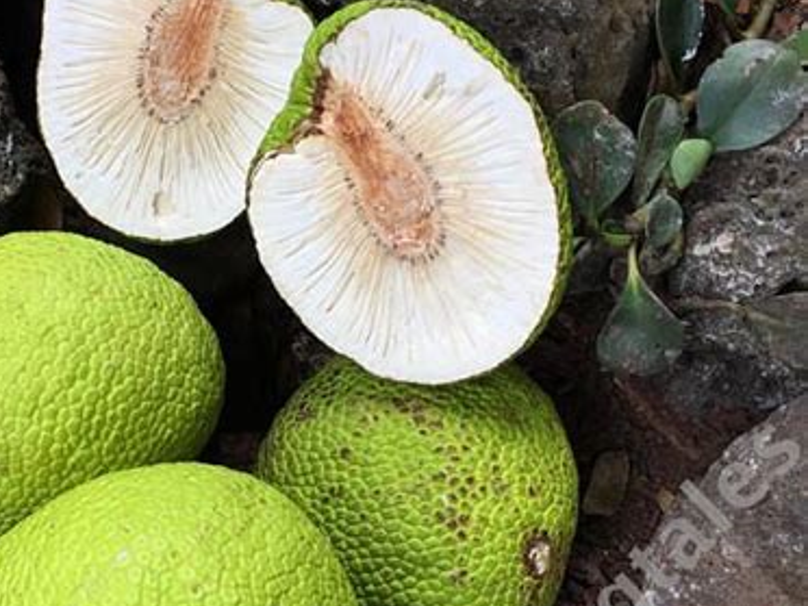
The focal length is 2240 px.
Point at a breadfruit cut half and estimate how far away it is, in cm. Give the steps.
Location: (411, 196)
Edge pixels: (368, 1), (455, 379)
Span in the image = √((455 - 368)² + (379 - 1)²) = 388 px
Physical span ≈ 16.0 cm
Depth = focal length × physical span / span in the image = 2240 × 16.0 / 388 = 92.4 cm
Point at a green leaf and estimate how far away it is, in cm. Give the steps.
Location: (639, 329)
Edge pixels: (635, 248), (641, 374)
Span in the image = √((641 - 635)² + (374 - 248)²) = 126 px
Physical span ≈ 5.3 cm
Depth = focal length × physical span / span in the image = 2240 × 5.3 / 126 = 94.2 cm
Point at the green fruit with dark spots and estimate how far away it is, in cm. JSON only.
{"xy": [433, 511], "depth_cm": 90.9}
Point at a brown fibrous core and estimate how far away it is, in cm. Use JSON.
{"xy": [196, 20], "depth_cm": 99.2}
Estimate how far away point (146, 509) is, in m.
0.848
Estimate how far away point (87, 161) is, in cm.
101.0
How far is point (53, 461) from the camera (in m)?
0.902
